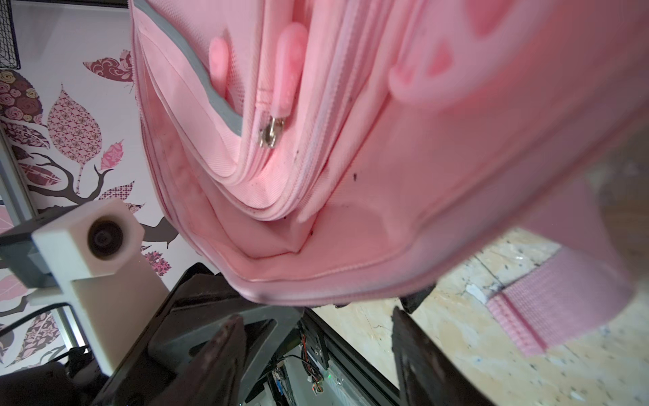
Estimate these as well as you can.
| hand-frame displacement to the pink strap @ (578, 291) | Right by 11.1 centimeters, then up by 1.1 centimeters, then forward by 0.9 centimeters |
